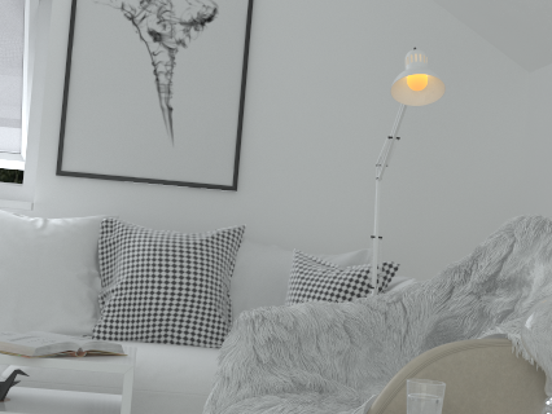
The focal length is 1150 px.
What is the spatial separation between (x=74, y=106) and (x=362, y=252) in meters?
1.33

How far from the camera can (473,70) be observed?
471cm

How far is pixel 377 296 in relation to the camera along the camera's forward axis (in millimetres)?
3020

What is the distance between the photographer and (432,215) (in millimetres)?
4677

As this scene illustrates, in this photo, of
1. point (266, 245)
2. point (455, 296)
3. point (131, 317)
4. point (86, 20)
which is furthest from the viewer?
point (86, 20)

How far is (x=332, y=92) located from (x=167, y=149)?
702 millimetres

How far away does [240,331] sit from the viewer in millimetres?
2834

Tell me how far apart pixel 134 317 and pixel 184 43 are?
123cm

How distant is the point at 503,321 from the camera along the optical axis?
9.21 ft

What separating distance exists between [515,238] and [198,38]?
202 centimetres

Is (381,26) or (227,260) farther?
(381,26)

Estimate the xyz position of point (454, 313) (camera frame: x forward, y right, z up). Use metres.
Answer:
(2.93, 0.45, -0.27)

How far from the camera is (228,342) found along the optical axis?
9.29 feet

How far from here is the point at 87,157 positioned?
4520mm

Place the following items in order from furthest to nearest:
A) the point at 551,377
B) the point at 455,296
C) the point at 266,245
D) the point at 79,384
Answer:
the point at 266,245 > the point at 79,384 > the point at 455,296 > the point at 551,377

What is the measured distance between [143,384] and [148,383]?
0.05ft

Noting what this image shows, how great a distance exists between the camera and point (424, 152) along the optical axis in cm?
468

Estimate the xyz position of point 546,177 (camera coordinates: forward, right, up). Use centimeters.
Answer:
(443, 102, 11)

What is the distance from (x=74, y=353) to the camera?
9.27 feet

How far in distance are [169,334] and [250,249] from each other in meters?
0.46

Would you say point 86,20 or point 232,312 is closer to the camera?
point 232,312

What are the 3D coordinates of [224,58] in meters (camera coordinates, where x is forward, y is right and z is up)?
(4.59, -0.21, 0.59)
